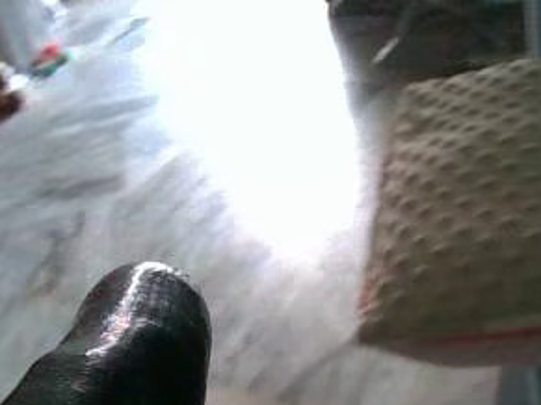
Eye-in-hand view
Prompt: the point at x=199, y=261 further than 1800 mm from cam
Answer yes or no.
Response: no

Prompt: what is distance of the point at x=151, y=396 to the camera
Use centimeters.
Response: Approximately 8.2 cm.

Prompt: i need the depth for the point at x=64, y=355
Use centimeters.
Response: The depth is 8.1 cm.

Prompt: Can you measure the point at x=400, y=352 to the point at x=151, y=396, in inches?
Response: Around 15.0 in, point to point.

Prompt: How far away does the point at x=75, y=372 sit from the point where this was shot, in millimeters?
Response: The depth is 77 mm.

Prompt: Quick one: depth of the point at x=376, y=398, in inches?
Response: About 33.4 in from the camera.

